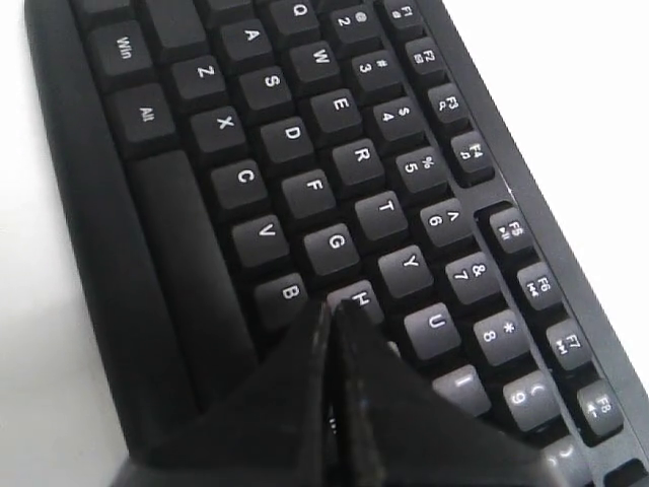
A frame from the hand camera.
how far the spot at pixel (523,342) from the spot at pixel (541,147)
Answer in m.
0.09 metres
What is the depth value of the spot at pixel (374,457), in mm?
54 millimetres
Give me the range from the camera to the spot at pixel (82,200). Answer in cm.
15 centimetres
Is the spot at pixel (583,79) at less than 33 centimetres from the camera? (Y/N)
Y
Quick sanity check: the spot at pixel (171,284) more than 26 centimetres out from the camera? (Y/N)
N
